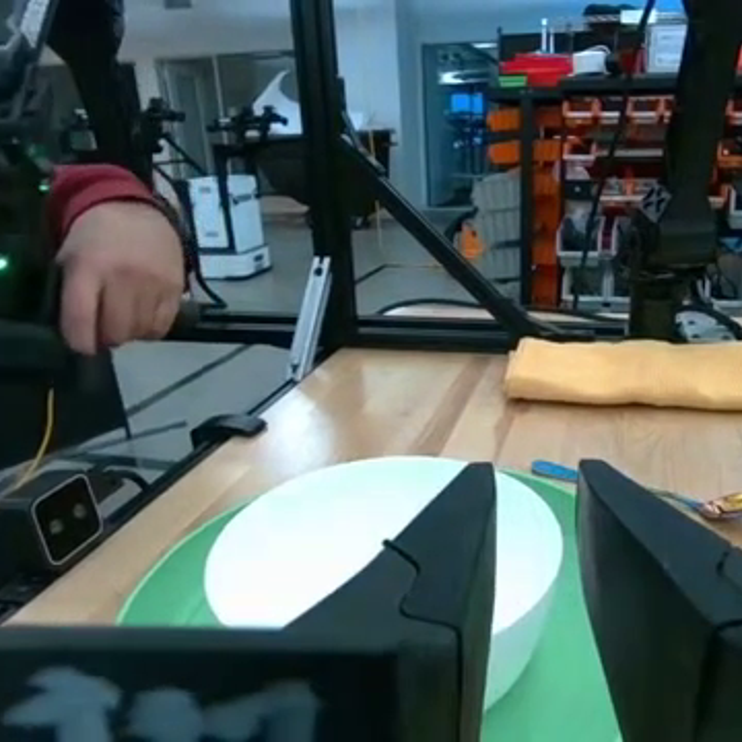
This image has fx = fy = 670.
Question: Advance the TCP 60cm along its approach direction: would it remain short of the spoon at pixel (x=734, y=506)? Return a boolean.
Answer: false

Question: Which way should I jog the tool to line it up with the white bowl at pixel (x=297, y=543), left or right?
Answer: left

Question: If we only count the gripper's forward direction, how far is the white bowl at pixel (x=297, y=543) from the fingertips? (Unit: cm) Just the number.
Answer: 16.2

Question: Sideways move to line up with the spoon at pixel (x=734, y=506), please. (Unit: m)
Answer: right: 0.156

